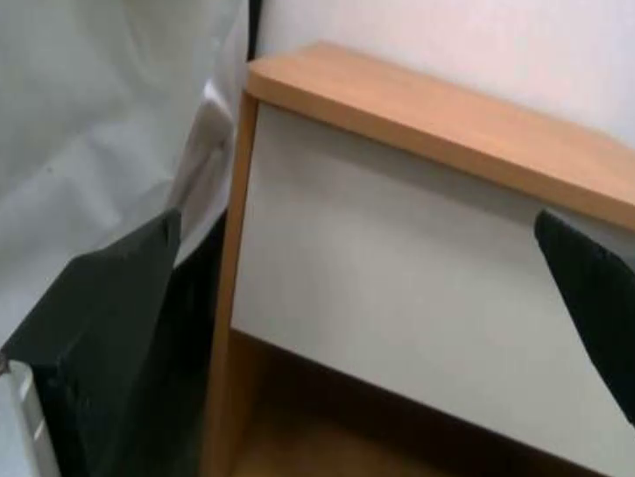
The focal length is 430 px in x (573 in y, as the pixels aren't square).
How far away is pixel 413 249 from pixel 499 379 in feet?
0.330

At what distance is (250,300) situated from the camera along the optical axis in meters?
0.349

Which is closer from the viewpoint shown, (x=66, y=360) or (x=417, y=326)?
(x=66, y=360)

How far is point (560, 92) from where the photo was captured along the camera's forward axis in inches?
21.78

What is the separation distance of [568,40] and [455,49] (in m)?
0.139

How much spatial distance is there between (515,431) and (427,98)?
0.222 meters

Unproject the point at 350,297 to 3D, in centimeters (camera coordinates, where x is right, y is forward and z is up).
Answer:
(2.5, 32.8, -3.4)

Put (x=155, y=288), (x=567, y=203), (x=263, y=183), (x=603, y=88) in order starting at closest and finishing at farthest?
(x=155, y=288) → (x=567, y=203) → (x=263, y=183) → (x=603, y=88)

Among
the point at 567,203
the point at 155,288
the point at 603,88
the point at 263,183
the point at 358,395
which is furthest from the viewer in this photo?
the point at 358,395

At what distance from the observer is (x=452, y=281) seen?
1.006 ft

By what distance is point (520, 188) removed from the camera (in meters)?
0.263

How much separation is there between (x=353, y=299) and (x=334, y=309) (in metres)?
0.017

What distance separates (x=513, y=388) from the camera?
32.2 cm

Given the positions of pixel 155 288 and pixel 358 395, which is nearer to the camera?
pixel 155 288

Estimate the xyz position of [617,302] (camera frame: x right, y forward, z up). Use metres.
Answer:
(0.065, 0.092, -0.010)

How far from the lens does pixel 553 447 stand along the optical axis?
330mm

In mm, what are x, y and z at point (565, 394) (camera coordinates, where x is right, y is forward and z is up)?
(182, 315, -85)

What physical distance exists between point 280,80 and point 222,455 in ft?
1.027

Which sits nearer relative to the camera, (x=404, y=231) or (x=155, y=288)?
(x=155, y=288)

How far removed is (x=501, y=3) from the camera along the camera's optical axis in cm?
53.8

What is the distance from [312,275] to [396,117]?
11.0 cm

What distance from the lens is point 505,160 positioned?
25.9 centimetres

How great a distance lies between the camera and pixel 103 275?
0.091 metres
